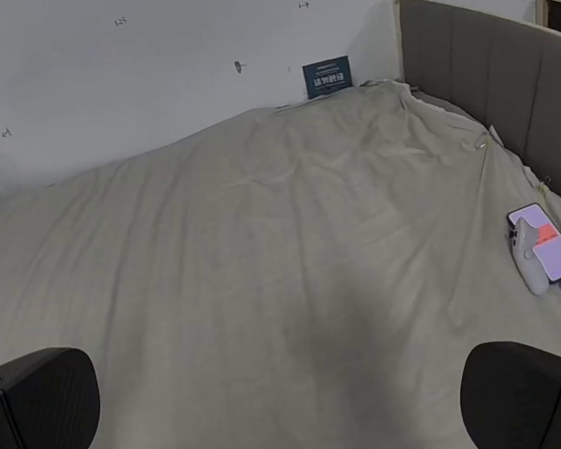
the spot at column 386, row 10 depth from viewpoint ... 100.6 cm.
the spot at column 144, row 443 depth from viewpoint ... 40.6 cm.
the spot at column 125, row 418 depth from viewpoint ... 43.6 cm.
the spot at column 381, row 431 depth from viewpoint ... 37.2 cm.
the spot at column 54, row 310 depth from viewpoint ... 61.7 cm.
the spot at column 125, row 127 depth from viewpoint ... 112.5 cm.
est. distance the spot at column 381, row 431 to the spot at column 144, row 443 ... 33.5 cm.
